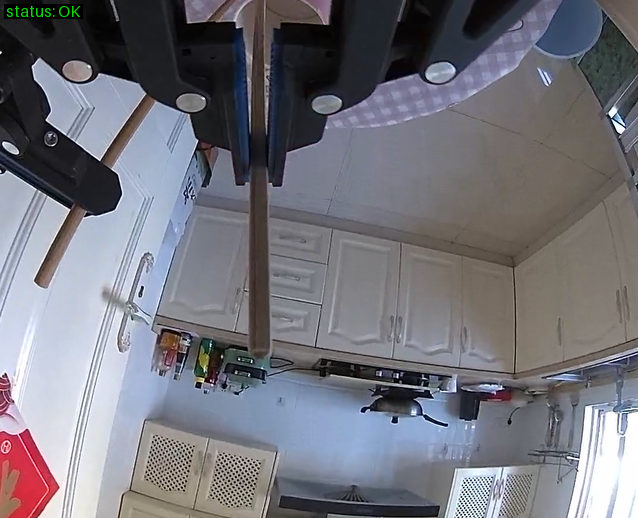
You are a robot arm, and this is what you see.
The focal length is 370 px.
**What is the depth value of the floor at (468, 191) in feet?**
~5.4ft

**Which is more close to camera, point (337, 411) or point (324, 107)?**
point (324, 107)

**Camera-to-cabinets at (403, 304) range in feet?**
~6.3ft

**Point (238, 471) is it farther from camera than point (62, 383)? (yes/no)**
yes

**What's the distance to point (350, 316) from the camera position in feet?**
~6.0ft

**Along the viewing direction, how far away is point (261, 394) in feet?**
~7.0ft

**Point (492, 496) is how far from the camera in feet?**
~5.9ft

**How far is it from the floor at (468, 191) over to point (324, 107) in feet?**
~5.8ft

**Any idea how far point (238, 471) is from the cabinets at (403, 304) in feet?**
~4.1ft

